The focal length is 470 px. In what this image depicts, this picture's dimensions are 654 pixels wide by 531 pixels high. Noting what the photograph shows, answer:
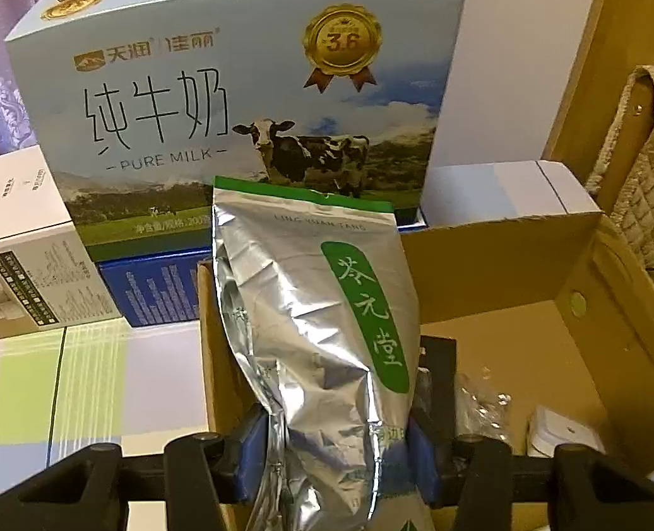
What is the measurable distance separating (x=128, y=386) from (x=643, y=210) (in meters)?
0.72

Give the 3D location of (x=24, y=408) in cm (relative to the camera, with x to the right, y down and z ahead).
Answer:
(-28.4, 12.7, 35.8)

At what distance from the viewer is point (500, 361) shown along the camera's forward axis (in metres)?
0.41

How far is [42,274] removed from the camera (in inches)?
13.96

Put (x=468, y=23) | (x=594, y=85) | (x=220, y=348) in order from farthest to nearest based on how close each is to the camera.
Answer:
(x=468, y=23), (x=594, y=85), (x=220, y=348)

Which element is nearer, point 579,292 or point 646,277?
point 646,277

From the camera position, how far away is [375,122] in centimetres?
30.4

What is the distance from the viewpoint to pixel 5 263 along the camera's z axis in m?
0.33

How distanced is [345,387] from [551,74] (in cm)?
60.9

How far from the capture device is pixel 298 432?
0.13m

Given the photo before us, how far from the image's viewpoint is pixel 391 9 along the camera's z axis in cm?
24.3

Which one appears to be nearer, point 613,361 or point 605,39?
point 613,361

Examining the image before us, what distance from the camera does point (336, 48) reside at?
25.9 centimetres

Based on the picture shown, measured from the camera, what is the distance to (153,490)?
0.291 feet

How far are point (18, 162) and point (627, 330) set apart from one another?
1.887ft

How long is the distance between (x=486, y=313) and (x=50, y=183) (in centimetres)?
42.0

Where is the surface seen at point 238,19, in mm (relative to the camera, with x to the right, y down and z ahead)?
(-50, -138, 234)

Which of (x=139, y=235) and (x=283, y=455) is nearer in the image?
(x=283, y=455)

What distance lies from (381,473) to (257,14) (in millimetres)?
235

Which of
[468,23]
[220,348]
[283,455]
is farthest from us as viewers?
[468,23]

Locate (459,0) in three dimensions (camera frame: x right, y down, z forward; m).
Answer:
(0.077, -0.159, 0.241)

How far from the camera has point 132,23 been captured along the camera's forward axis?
221 millimetres

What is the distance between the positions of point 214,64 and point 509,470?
25.4cm
